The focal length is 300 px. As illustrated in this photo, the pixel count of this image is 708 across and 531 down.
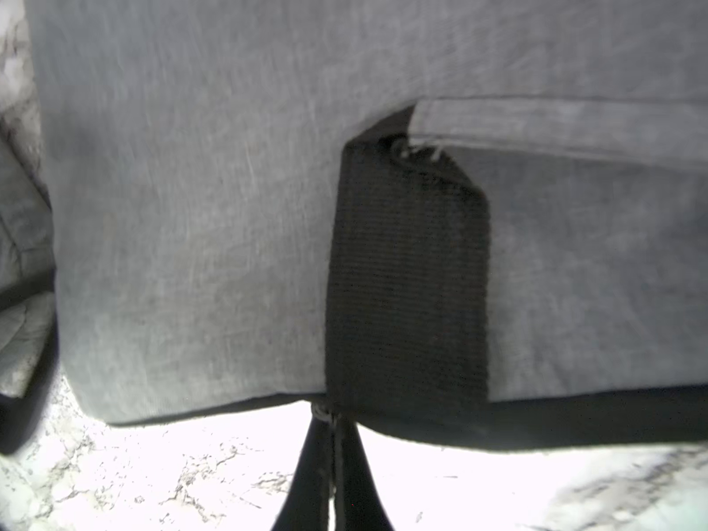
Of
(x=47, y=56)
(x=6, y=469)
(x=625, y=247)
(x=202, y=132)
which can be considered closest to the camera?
(x=625, y=247)

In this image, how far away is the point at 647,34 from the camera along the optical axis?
0.236 feet

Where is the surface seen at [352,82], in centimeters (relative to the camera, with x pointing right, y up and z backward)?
(-0.1, 4.9, -8.5)

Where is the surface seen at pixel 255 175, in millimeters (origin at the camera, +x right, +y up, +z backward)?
(-31, 27, -92)

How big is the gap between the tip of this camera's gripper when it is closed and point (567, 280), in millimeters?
76

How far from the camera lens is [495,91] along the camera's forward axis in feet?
0.252

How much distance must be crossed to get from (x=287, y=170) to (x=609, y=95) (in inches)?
3.25

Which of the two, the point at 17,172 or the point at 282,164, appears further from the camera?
the point at 17,172

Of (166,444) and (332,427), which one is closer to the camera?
(332,427)

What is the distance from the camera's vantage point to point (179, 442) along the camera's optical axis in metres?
0.181

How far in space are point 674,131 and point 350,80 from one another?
75mm

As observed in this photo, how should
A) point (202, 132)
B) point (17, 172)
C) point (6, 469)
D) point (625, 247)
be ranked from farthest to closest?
point (6, 469) > point (17, 172) > point (202, 132) > point (625, 247)

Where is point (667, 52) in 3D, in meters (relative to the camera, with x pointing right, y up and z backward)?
(0.071, 0.045, -0.071)

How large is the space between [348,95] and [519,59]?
1.71 inches

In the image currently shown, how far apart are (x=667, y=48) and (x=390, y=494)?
184mm

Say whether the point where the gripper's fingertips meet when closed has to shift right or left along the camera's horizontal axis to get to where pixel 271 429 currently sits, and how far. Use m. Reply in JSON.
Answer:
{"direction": "left", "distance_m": 0.041}

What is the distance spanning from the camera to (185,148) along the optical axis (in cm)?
9.8

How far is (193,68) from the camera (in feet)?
0.317

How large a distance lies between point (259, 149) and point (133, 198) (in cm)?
5.3

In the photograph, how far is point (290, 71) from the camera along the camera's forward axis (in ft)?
0.291

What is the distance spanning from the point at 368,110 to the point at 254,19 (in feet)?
0.153

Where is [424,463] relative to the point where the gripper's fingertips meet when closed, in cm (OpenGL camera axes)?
(3.9, -3.9, -5.1)

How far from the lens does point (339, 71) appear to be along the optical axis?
85 millimetres

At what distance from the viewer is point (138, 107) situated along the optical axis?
0.339 feet

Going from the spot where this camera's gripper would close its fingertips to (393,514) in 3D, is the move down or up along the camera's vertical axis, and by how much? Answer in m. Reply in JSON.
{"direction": "down", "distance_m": 0.070}

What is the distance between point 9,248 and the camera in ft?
0.458
